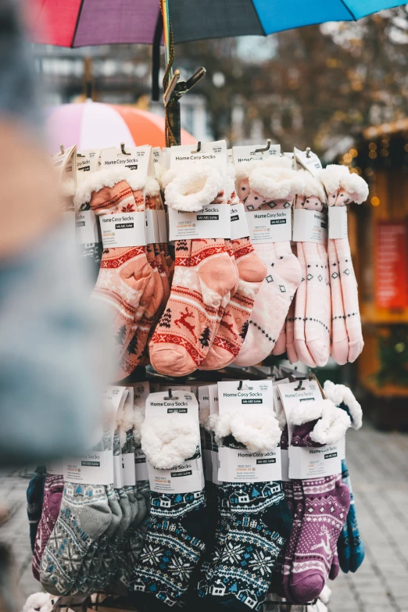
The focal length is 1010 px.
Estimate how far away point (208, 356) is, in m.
1.507
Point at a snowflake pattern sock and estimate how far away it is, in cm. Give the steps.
Location: (343, 196)
Opposite edges: (341, 166), (354, 360)
Apparent size = sqrt((354 - 341)**2 + (360 - 166)**2) = 194 px
Physical size ~ 30.6 cm
Depth = focal length * physical size / apparent size = 1010 * 30.6 / 194 = 159.3 cm
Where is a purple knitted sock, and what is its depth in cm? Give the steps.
Location: (315, 528)
Opposite edges: (307, 602), (315, 420)
Apparent size = sqrt((315 - 307)**2 + (602 - 420)**2) = 182 px
Physical size ~ 27.6 cm
Depth = focal length * physical size / apparent size = 1010 * 27.6 / 182 = 153.2 cm
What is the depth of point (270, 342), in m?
1.563
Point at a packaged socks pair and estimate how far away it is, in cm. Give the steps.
Location: (204, 284)
Opposite edges: (201, 368), (210, 166)
Apparent size = sqrt((210 - 201)**2 + (368 - 166)**2) = 202 px
Physical size ~ 29.5 cm
Depth = focal length * physical size / apparent size = 1010 * 29.5 / 202 = 147.5 cm
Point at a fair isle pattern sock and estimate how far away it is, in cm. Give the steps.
Location: (121, 268)
Opposite edges: (116, 184), (123, 352)
Apparent size = sqrt((123 - 116)**2 + (352 - 184)**2) = 168 px
Physical size ~ 25.0 cm
Depth = focal length * physical size / apparent size = 1010 * 25.0 / 168 = 150.3 cm
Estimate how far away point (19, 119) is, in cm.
98.2
